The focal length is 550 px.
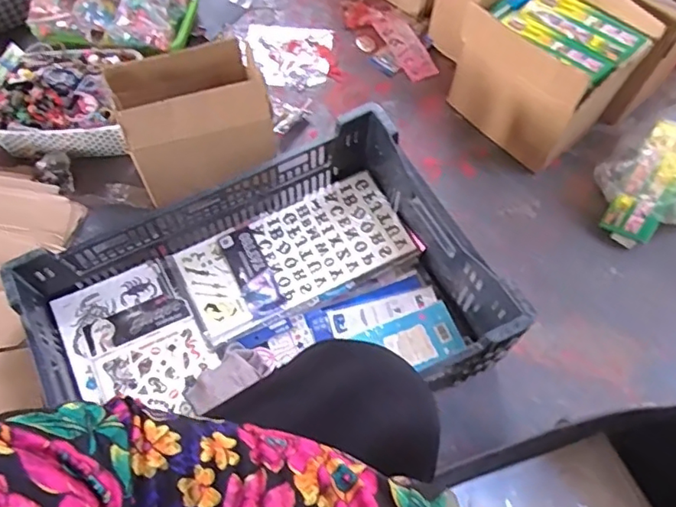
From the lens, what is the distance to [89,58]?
978mm

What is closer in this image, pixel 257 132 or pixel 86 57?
pixel 257 132

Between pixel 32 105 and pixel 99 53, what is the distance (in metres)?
0.156

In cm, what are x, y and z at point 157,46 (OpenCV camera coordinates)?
(-34.7, -39.3, 103.5)

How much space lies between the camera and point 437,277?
0.882 metres

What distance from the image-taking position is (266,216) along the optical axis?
91.4 cm

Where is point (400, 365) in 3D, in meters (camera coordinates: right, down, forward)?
(0.042, 0.081, 0.402)

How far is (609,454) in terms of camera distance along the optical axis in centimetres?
77.3

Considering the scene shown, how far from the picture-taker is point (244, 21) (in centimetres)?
122.5

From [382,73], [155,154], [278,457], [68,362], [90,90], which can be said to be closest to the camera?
[278,457]

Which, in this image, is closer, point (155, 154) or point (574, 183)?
point (155, 154)

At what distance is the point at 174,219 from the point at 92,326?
207mm

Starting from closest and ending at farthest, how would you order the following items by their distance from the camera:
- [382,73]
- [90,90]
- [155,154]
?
[155,154], [90,90], [382,73]

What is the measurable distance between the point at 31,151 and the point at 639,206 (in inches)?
41.43

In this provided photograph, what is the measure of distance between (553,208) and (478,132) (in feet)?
0.656

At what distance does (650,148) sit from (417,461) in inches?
30.12

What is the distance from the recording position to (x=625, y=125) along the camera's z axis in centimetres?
109.8

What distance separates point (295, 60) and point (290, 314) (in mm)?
586

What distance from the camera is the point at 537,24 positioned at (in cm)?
93.1

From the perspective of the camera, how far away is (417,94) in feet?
3.712

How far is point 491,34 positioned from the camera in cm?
93.4

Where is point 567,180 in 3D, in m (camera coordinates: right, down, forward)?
(0.395, -0.125, 1.045)
